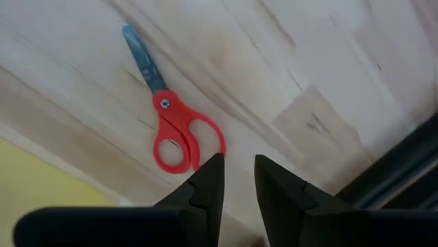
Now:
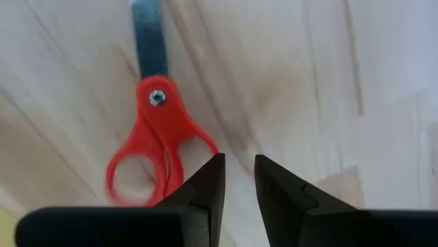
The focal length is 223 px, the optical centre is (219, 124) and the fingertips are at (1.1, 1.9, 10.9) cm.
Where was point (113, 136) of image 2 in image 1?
[145, 125]
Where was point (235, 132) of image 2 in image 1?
[216, 94]
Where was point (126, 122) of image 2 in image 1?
[149, 115]
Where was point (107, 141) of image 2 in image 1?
[142, 130]
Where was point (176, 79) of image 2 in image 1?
[172, 87]
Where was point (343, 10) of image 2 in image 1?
out of view
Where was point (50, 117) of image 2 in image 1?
[104, 125]
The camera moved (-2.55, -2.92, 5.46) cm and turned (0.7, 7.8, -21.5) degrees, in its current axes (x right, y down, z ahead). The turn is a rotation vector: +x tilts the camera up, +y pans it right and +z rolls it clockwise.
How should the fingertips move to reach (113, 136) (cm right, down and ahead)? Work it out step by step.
In image 1: (145, 125)
Lens distortion: small
With the camera's turn undone = (145, 125) rotated by (-0.7, -7.8, 21.5) degrees = (115, 93)
Shift in y = 93 − 136 = -43 px
Pixels from centre = 93 − 124 = -31 px
Depth = (focal length × move down − pixels from centre × move ahead) ÷ shift = (223 × (-2.92) − (-31) × 5.46) ÷ (-43) = (-651.16 − (-169.26)) ÷ (-43) = -481.9 ÷ (-43) = 11.2 cm
Right of the camera = (x − centre x) × depth ÷ focal length = (113 − 219) × 11.2 ÷ 223 = -5.3 cm
Down from the camera = (y − centre y) × depth ÷ focal length = (136 − 124) × 11.2 ÷ 223 = 0.6 cm
Offset = (right, down, depth) − fingertips = (-5.3, 0.6, 11.2) − (1.1, 1.9, 10.9) = (-6.4, -1.3, 0.3) cm
Between the fingers? no
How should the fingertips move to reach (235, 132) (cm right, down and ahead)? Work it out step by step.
In image 1: (216, 94)
Lens distortion: small
With the camera's turn undone = (216, 94) rotated by (-0.7, -7.8, 21.5) degrees = (197, 92)
Shift in y = 92 − 132 = -40 px
Pixels from centre = 92 − 124 = -32 px
Depth = (focal length × move down − pixels from centre × move ahead) ÷ shift = (223 × (-2.92) − (-32) × 5.46) ÷ (-40) = (-651.16 − (-174.72)) ÷ (-40) = -476.44 ÷ (-40) = 11.9 cm
Right of the camera = (x − centre x) × depth ÷ focal length = (235 − 219) × 11.9 ÷ 223 = 0.9 cm
Down from the camera = (y − centre y) × depth ÷ focal length = (132 − 124) × 11.9 ÷ 223 = 0.4 cm
Offset = (right, down, depth) − fingertips = (0.9, 0.4, 11.9) − (1.1, 1.9, 10.9) = (-0.2, -1.5, 1.0) cm
Between the fingers? maybe
